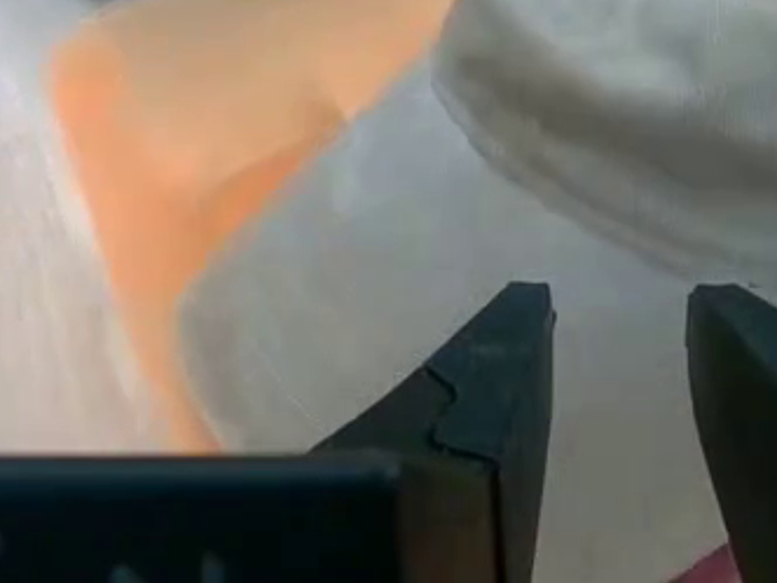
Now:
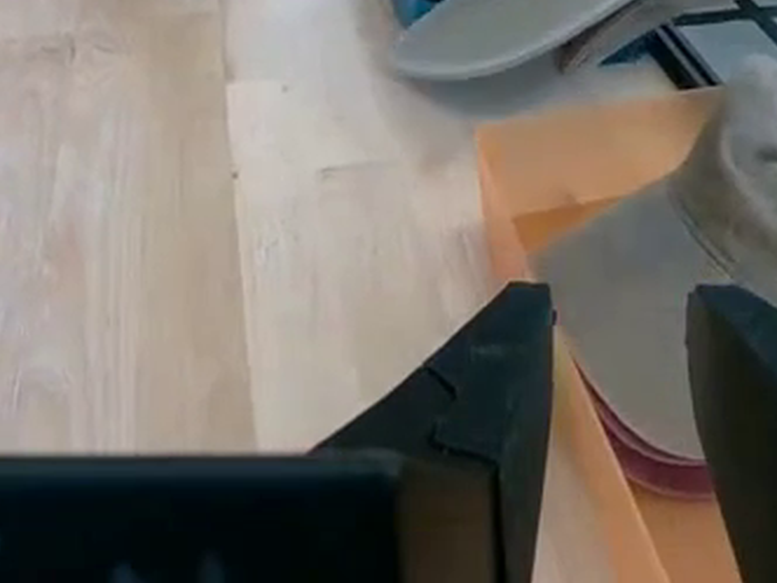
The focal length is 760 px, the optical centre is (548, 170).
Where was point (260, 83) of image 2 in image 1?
out of view
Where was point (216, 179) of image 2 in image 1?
out of view
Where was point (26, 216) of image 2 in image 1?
out of view
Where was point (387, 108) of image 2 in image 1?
[20, 53]
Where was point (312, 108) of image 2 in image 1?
out of view
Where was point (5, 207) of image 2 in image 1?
out of view
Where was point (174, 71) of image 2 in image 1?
out of view
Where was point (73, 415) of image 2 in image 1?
out of view
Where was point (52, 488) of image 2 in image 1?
on the gripper
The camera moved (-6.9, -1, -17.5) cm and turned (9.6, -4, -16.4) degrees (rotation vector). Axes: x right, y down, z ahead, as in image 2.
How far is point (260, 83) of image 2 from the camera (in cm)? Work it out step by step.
Match in image 1: out of view, so can't triangulate
Estimated depth ≈ 50.0 cm
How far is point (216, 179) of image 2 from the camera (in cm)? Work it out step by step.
Match in image 1: out of view, so can't triangulate
Estimated depth ≈ 43.0 cm
